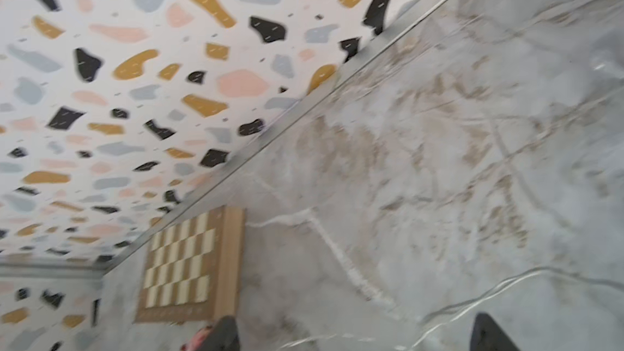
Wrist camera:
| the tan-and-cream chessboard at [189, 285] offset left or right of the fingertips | left: 0.206 meters |
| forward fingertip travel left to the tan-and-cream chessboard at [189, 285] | 0.258 meters |
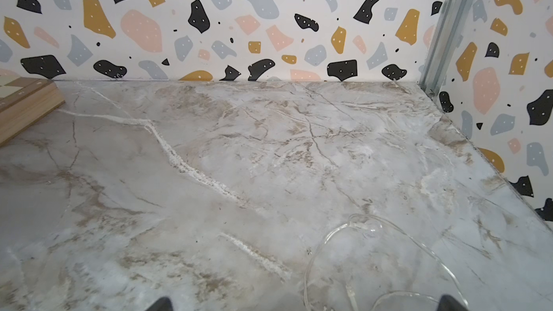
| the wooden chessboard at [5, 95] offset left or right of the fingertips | left: 0.347 meters |
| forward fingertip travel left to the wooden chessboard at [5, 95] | 0.236 meters |
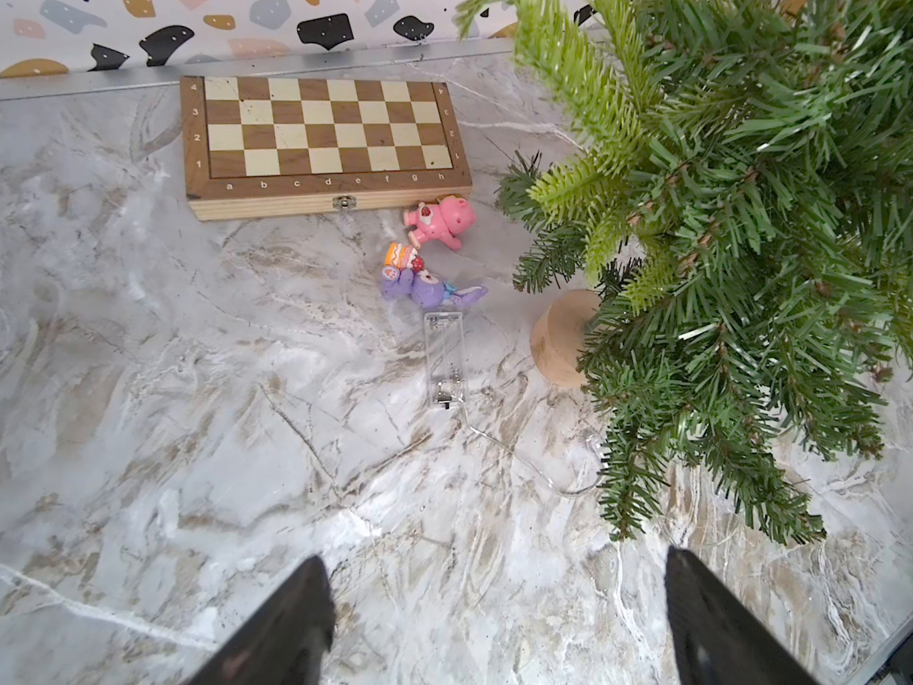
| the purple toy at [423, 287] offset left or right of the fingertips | left: 0.067 meters |
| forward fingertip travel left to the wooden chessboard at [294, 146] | 0.354 meters |
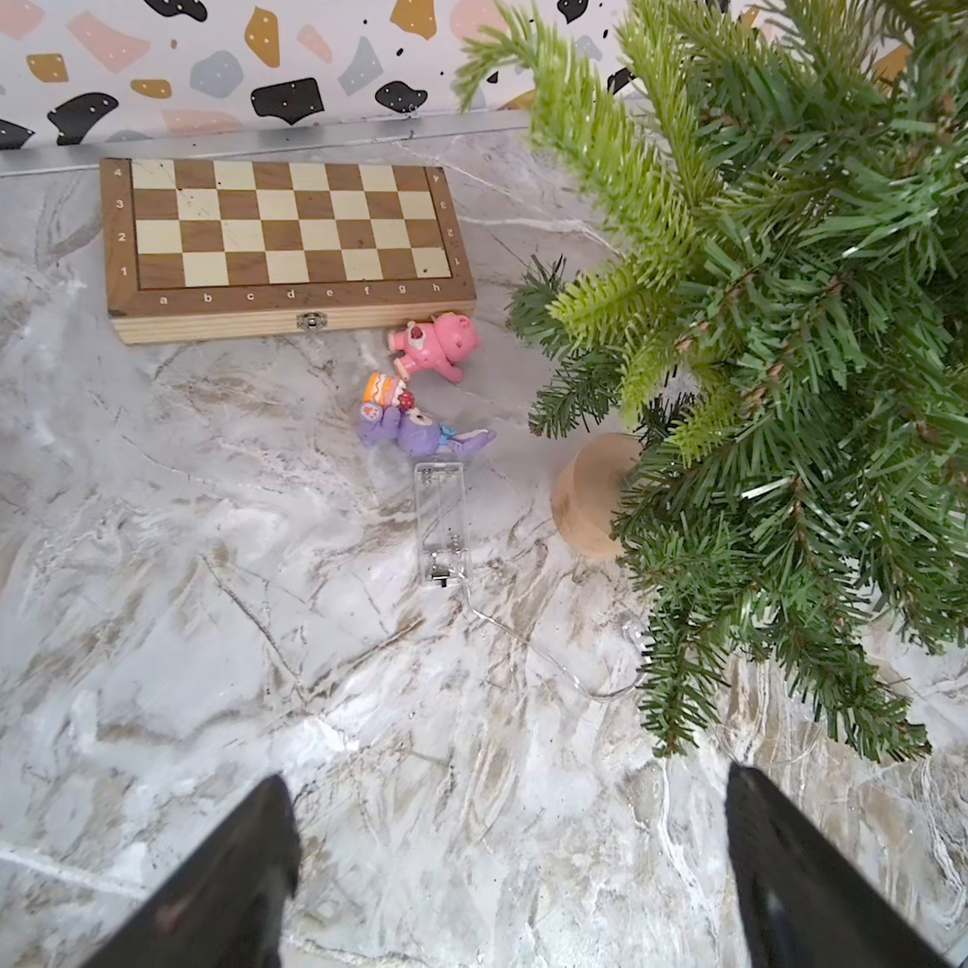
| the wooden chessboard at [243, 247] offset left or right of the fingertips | left: 0.186 meters |
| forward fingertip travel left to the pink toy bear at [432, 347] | 0.349 meters |
